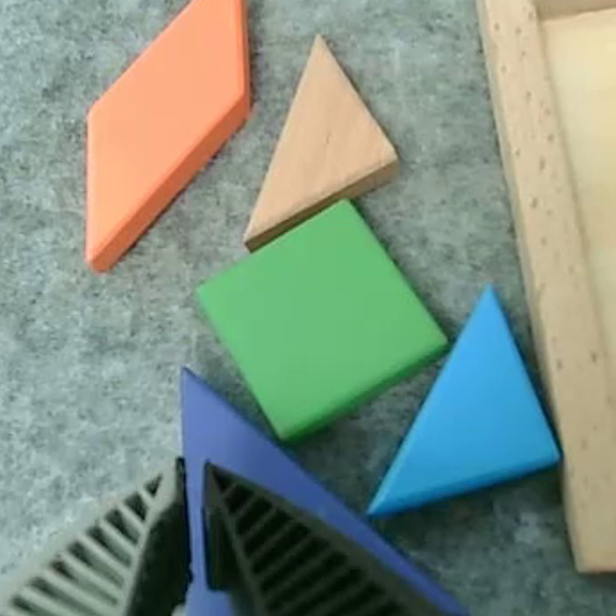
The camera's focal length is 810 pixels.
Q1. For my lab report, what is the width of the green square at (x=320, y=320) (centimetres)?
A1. About 3.4 cm.

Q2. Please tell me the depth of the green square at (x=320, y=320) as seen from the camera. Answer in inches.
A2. Depth: 5.9 in.

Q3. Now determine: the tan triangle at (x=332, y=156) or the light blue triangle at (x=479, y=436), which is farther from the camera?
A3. That's the tan triangle.

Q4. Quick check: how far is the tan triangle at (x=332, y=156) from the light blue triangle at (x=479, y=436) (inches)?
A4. Roughly 2.4 in in a straight line.

